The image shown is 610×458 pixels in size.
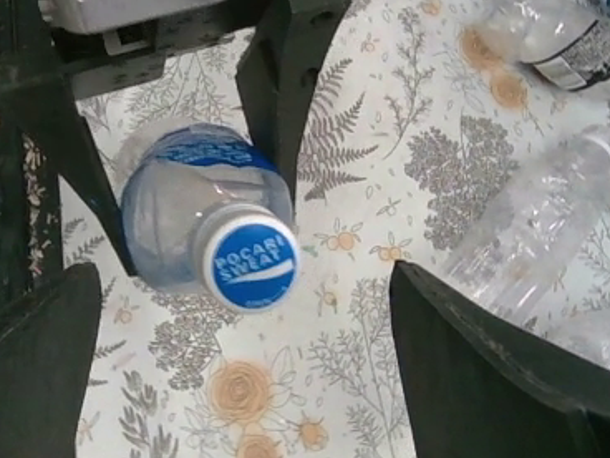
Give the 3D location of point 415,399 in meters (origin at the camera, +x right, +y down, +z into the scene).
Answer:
(0.021, 0.033, 0.132)

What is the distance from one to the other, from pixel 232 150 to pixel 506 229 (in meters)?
0.301

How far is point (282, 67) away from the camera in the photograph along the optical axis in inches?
8.88

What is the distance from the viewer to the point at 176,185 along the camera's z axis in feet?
0.748

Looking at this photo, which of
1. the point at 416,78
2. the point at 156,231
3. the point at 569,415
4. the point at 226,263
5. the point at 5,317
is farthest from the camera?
the point at 416,78

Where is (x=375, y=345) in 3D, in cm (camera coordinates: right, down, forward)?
(4.8, 8.0, 45.9)

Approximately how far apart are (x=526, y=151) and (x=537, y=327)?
134 millimetres

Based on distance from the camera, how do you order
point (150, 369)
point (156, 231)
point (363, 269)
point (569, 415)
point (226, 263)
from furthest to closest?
point (363, 269) → point (150, 369) → point (156, 231) → point (226, 263) → point (569, 415)

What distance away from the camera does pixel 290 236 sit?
189 mm

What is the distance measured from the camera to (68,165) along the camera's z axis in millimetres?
222

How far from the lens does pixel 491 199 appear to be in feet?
1.639

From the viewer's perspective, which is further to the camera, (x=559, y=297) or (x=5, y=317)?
(x=559, y=297)

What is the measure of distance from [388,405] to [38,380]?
375mm

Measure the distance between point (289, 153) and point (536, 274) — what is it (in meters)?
0.299

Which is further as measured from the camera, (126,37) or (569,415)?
(126,37)

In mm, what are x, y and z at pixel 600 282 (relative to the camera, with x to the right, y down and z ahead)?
(218, 39, 502)

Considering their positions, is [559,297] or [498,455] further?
[559,297]

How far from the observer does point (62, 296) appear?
11.6cm

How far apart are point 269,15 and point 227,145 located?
0.191 ft

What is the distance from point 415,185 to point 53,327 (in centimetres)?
40.3

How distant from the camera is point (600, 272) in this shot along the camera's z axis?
1.652 feet

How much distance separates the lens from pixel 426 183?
1.616 feet

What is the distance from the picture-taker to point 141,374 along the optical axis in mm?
425
